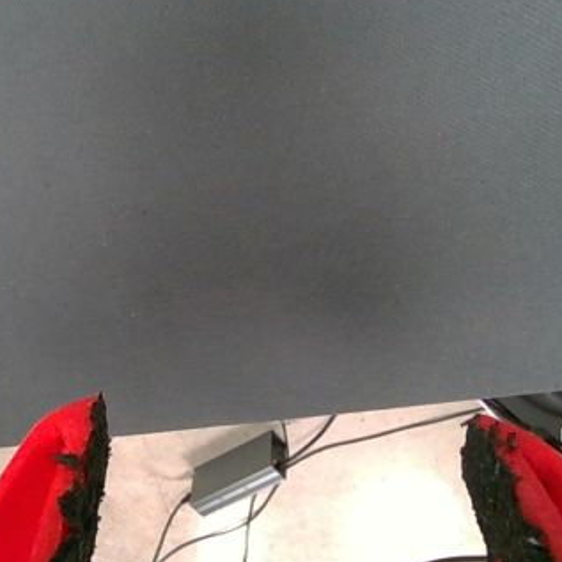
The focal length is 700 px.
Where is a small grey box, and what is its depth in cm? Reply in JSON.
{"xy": [249, 468], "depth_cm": 148.6}
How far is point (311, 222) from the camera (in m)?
0.198
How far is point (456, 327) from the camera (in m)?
0.213
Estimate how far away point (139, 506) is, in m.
1.681
